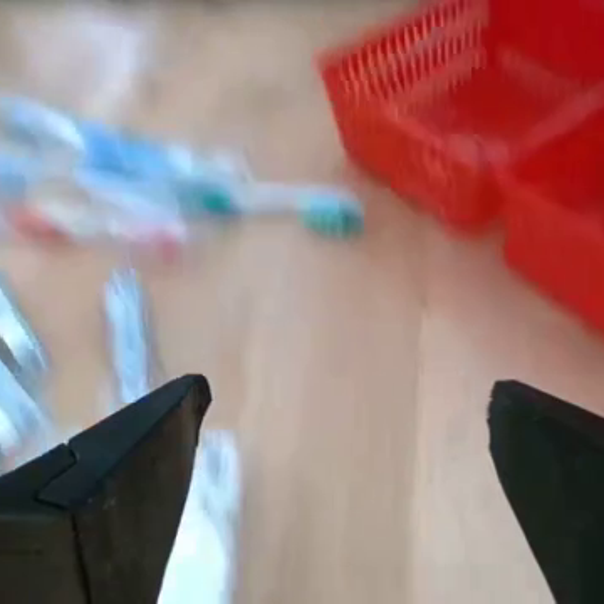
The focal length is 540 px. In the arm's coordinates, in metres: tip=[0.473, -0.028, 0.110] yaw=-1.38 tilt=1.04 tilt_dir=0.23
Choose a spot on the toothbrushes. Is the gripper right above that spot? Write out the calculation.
Toothbrushes: at (133, 185)
Spot straight below the gripper: (332, 543)
Offset right in the picture ≈ -0.099 m
Offset up in the picture ≈ 0.181 m
Picture right, in the arm's axes = (cos(yaw), sin(yaw)) = (cos(-1.38), sin(-1.38)) = (0.190, -0.982)
Picture up, in the arm's axes = (-sin(yaw), cos(yaw)) = (0.982, 0.190)
Move = offset right · picture right + offset up · picture up = -0.099 · (0.190, -0.982) + 0.181 · (0.982, 0.190) = (0.159, 0.132) m
New position = tip + move = (0.473, -0.028) + (0.159, 0.132) = (0.632, 0.104) m
Distance to move = √(0.159² + 0.132²) = 0.207 m
Lined up (within 0.02 m)? 0.207 ≥ 0.02, so no
